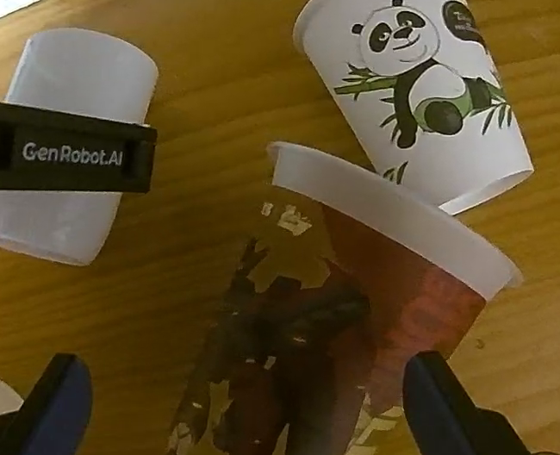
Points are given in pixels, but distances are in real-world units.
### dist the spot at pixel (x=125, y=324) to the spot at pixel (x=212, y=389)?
It comes to 8.4 cm.

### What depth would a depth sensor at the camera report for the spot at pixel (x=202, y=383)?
Roughly 14.7 cm.

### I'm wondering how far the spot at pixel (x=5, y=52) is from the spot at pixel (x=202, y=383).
Roughly 23.7 cm in a straight line.

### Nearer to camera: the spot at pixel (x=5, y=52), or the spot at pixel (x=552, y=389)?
The spot at pixel (x=552, y=389) is nearer.

